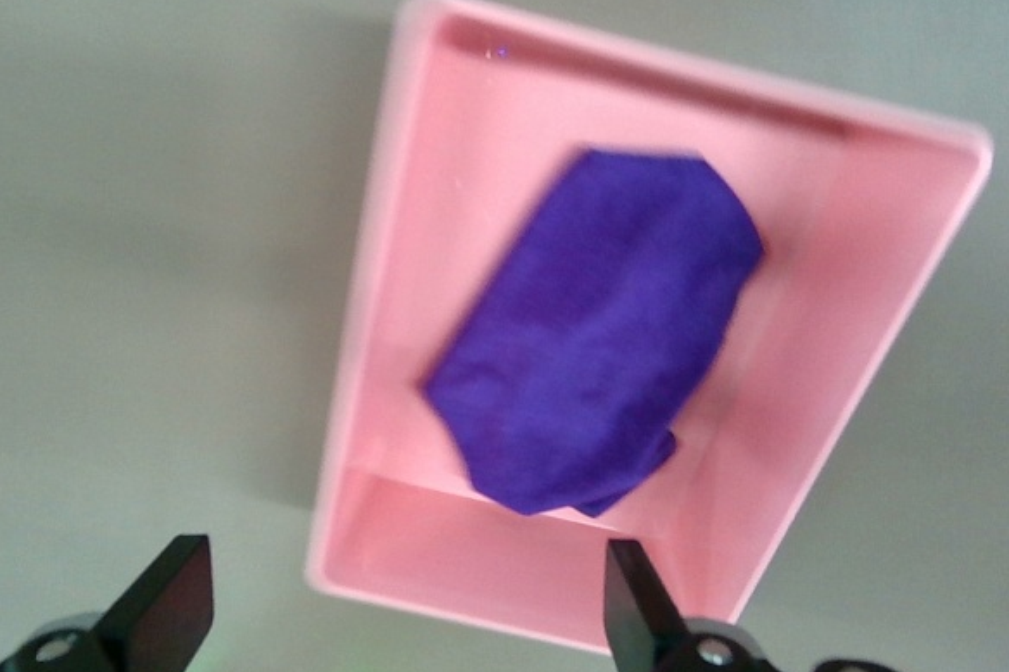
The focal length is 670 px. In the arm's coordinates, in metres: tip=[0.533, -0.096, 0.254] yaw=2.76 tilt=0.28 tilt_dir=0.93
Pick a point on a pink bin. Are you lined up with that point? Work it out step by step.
Pink bin: at (857, 187)
Spot straight below the gripper: (469, 247)
Gap right in the picture ≈ 0.206 m
Gap up in the picture ≈ 0.045 m
Picture right, in the arm's axes = (cos(yaw), sin(yaw)) = (cos(2.76), sin(2.76)) = (-0.928, 0.372)
Picture up, in the arm's axes = (-sin(yaw), cos(yaw)) = (-0.372, -0.928)
Move = gap right × picture right + gap up × picture up = 0.206 × (-0.928, 0.372) + 0.045 × (-0.372, -0.928) = (-0.208, 0.035) m
New position = tip + move = (0.533, -0.096) + (-0.208, 0.035) = (0.325, -0.061) m
Distance to move = √((-0.208)² + 0.035²) = 0.211 m
Lined up (within 0.02 m)? 0.211 ≥ 0.02, so no
